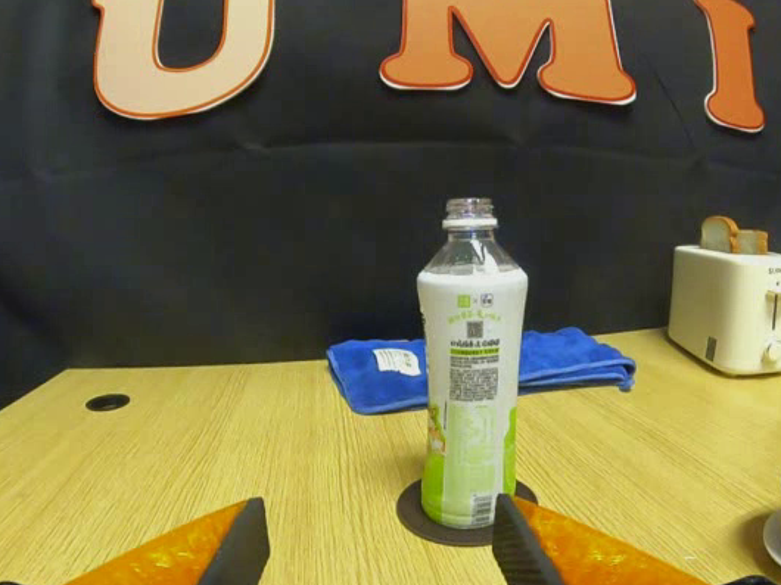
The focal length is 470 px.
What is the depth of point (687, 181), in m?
0.619
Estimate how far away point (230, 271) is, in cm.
61.1
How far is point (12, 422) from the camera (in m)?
0.445
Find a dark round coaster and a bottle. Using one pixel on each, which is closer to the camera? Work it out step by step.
Dark round coaster: at (464, 538), depth ≈ 26.9 cm
Bottle: at (470, 283), depth ≈ 23.3 cm
Compare the depths: 23.3 < 26.9
Closer to the camera: bottle
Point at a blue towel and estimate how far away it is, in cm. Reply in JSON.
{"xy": [379, 369], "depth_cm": 56.0}
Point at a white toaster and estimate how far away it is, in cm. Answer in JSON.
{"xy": [733, 288], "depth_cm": 47.3}
